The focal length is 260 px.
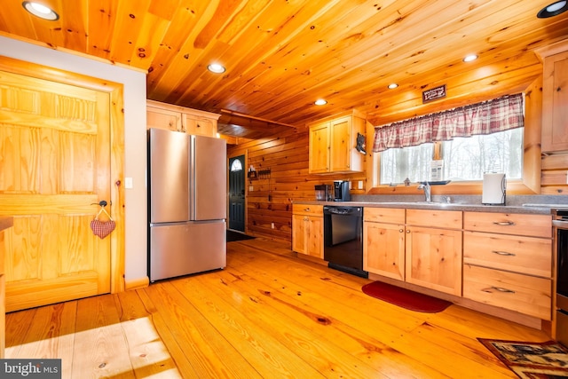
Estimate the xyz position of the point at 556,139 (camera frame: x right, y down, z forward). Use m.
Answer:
(2.22, -0.40, 2.08)

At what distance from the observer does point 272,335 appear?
1.84 meters

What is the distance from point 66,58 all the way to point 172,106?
1.08m

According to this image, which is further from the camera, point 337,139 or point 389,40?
point 337,139

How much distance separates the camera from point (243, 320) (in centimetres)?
203

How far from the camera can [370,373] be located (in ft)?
4.75

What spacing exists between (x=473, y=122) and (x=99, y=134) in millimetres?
3889

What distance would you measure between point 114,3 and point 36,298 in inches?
98.5

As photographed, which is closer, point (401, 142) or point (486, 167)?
point (486, 167)

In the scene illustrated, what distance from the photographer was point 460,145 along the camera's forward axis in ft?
9.75

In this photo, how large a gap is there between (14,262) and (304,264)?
9.96 feet

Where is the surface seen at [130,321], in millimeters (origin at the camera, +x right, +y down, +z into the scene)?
(-1209, 1038, 2010)

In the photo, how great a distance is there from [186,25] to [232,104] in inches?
71.8

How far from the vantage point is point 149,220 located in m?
2.86

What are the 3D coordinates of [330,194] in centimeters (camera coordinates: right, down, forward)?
(78, 9, 429)

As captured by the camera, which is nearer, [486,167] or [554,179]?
[554,179]

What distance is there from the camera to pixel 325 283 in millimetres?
2914

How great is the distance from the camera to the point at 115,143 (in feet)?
8.56

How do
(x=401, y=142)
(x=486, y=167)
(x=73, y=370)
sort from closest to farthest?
(x=73, y=370)
(x=486, y=167)
(x=401, y=142)

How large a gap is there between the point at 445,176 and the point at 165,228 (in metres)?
3.33

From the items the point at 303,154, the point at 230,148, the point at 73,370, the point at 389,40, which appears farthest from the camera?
the point at 230,148

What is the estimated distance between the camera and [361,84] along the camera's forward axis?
3.10m

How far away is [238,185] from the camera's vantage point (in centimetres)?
672
